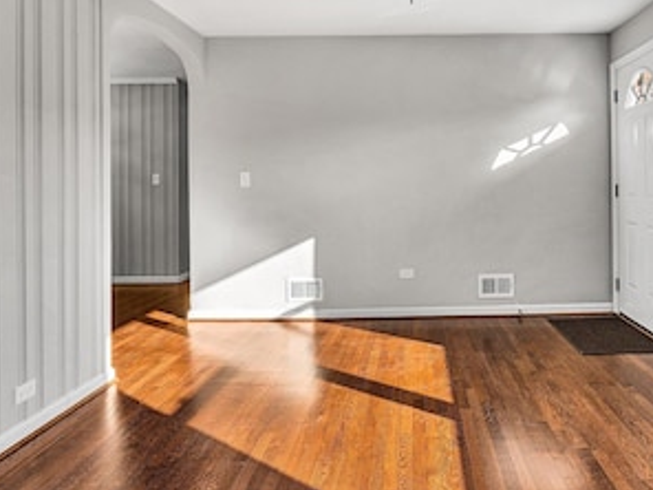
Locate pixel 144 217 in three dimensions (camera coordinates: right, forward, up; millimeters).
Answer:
(-2167, 7391, 406)

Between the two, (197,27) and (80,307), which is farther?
(197,27)

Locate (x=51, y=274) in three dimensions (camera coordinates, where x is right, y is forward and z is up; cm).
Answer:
(-132, 308, -12)

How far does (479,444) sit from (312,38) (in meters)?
3.56

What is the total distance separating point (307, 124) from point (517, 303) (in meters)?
2.39

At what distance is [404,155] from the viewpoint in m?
4.60

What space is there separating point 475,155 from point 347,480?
304 centimetres

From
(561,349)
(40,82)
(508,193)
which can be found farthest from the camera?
(508,193)

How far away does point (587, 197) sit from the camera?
4373 mm

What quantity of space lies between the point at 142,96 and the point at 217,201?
10.0 feet

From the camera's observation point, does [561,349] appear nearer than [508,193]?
Yes

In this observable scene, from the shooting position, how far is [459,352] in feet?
12.2

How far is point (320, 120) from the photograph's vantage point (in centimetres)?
470

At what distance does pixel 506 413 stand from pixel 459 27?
304 cm

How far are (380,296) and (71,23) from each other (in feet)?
9.71

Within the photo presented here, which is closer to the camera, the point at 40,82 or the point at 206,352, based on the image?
the point at 40,82

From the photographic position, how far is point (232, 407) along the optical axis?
123 inches

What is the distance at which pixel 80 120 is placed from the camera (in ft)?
10.6

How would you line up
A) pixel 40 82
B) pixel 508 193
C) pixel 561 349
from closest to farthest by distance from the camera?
pixel 40 82
pixel 561 349
pixel 508 193

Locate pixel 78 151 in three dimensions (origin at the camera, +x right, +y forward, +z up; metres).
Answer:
(-1.29, 3.22, 0.54)

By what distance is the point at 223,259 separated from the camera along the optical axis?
496 cm

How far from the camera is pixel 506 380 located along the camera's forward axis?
3.13 metres

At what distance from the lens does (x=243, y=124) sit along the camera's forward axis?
190 inches
